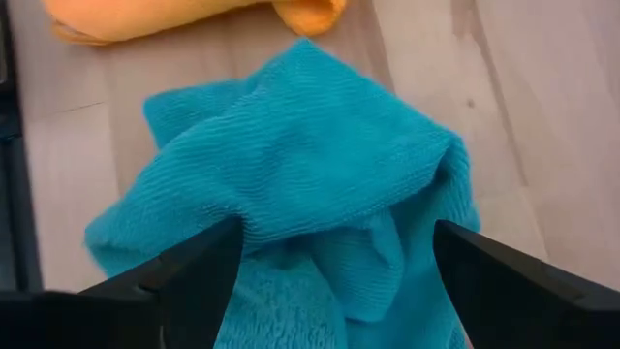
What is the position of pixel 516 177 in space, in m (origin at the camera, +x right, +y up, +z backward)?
(0.092, -0.001, -0.141)

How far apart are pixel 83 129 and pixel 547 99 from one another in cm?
22.2

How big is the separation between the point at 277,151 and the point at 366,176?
0.030m

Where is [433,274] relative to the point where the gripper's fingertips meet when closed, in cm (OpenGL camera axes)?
(3.4, -1.8, -0.6)

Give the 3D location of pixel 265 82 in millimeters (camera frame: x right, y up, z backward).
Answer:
(-16, 32, -108)

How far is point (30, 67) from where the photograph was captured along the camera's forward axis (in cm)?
16.0

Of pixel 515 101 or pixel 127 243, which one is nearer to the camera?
pixel 127 243

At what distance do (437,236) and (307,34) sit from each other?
106mm

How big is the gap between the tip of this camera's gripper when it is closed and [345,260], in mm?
12

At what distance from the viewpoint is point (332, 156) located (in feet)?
0.339

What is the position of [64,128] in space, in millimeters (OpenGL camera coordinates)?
(-124, 24, -156)

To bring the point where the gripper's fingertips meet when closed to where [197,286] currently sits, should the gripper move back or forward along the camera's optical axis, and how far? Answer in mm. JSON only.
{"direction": "back", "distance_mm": 37}

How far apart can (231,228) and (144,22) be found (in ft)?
0.368

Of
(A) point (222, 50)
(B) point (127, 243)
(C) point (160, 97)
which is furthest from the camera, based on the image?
(A) point (222, 50)

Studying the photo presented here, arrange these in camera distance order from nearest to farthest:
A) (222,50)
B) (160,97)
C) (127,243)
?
(127,243), (160,97), (222,50)

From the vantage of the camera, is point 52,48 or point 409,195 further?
point 52,48

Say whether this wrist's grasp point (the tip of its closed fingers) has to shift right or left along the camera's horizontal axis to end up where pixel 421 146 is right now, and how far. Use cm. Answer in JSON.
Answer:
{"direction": "right", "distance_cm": 2.5}

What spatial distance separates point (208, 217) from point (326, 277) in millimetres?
47

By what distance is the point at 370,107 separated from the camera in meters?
0.109

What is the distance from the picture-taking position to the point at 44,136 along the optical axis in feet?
0.513

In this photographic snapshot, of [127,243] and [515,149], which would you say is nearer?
[127,243]

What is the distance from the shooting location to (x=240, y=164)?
98 millimetres

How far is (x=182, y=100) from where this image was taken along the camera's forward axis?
0.124 meters

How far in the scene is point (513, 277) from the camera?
2.76 inches

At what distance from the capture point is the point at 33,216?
153 mm

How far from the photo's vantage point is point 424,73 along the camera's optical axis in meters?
0.147

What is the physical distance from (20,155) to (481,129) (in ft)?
0.736
